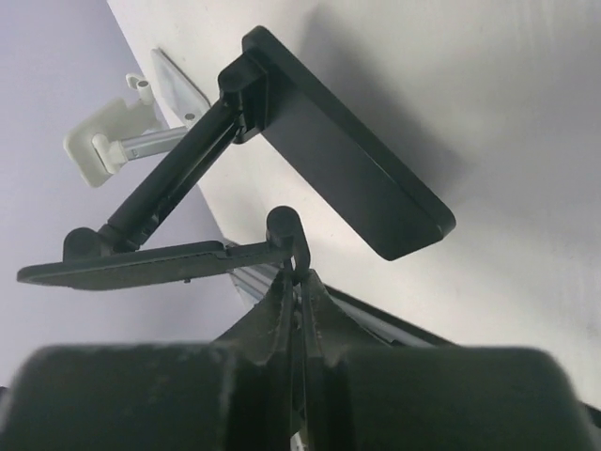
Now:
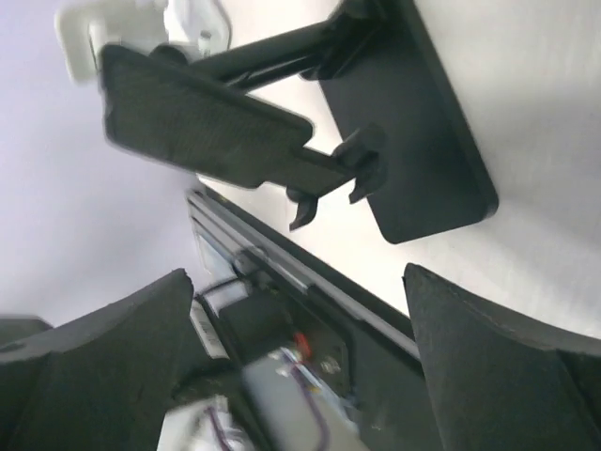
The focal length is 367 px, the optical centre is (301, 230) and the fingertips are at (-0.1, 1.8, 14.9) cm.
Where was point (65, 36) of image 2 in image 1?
[74, 154]
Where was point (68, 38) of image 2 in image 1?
[76, 154]
